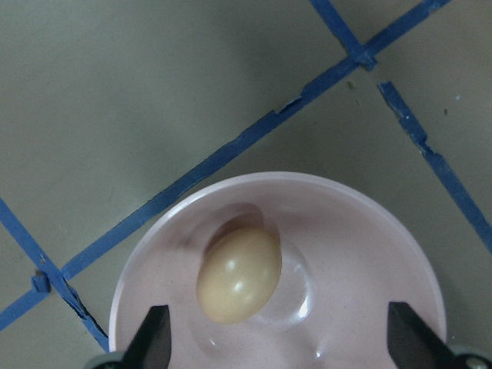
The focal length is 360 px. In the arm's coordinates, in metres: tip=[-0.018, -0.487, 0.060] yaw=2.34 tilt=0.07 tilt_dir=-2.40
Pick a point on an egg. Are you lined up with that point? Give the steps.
Egg: at (240, 272)
Going straight down, the gripper lands at: (271, 290)
Gap right in the image ≈ -0.016 m
Gap up in the image ≈ 0.010 m
Image right, in the arm's axes = (cos(yaw), sin(yaw)) = (cos(2.34), sin(2.34)) = (-0.696, 0.718)
Image up, in the arm's axes = (-sin(yaw), cos(yaw)) = (-0.718, -0.696)
Move = gap right · image right + gap up · image up = -0.016 · (-0.696, 0.718) + 0.010 · (-0.718, -0.696) = (0.004, -0.018) m
Target = tip + move = (-0.018, -0.487) + (0.004, -0.018) = (-0.014, -0.505) m
Distance to move = √(0.004² + (-0.018)²) = 0.018 m
Lined up (within 0.02 m)? 0.018 < 0.02, so yes
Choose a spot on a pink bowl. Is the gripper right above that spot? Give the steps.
Pink bowl: at (352, 260)
Going straight down, the gripper lands at: (271, 290)
Gap right in the image ≈ 0.046 m
Gap up in the image ≈ 0.012 m
Image right, in the arm's axes = (cos(yaw), sin(yaw)) = (cos(2.34), sin(2.34)) = (-0.696, 0.718)
Image up, in the arm's axes = (-sin(yaw), cos(yaw)) = (-0.718, -0.696)
Move = gap right · image right + gap up · image up = 0.046 · (-0.696, 0.718) + 0.012 · (-0.718, -0.696) = (-0.041, 0.025) m
Target = tip + move = (-0.018, -0.487) + (-0.041, 0.025) = (-0.059, -0.462) m
Distance to move = √((-0.041)² + 0.025²) = 0.048 m
Lined up (within 0.02 m)? 0.048 ≥ 0.02, so no
